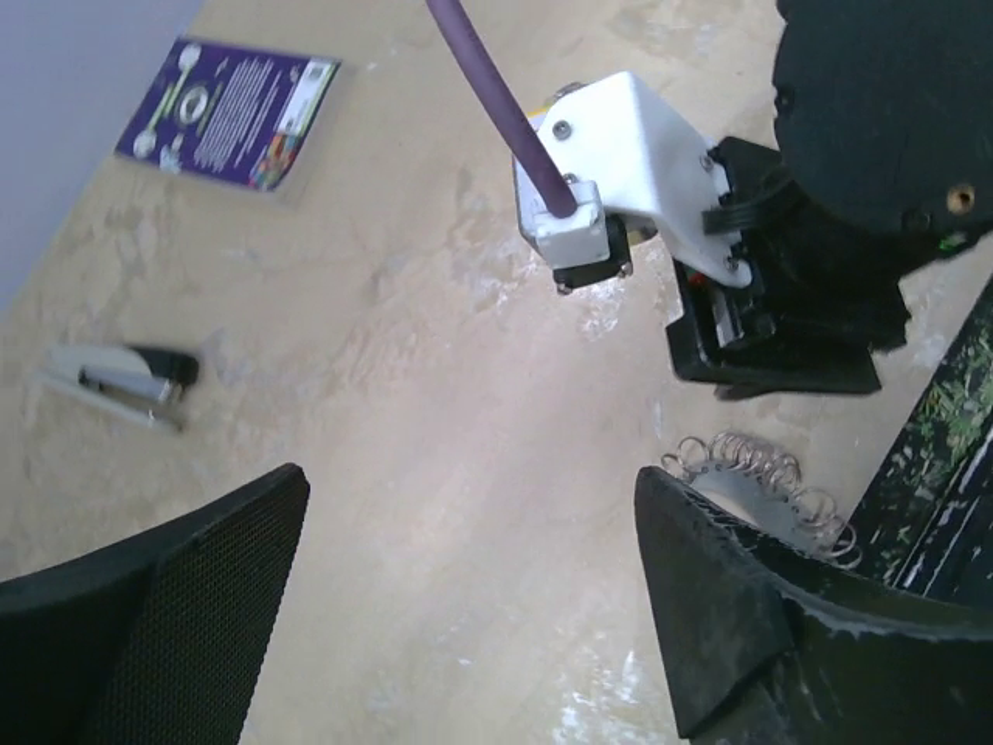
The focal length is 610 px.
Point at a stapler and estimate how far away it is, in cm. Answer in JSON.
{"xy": [140, 384], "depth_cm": 47.4}
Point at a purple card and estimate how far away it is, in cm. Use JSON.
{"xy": [225, 112], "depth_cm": 51.8}
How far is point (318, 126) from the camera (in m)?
0.507
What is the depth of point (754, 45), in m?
0.408
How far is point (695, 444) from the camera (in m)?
0.366
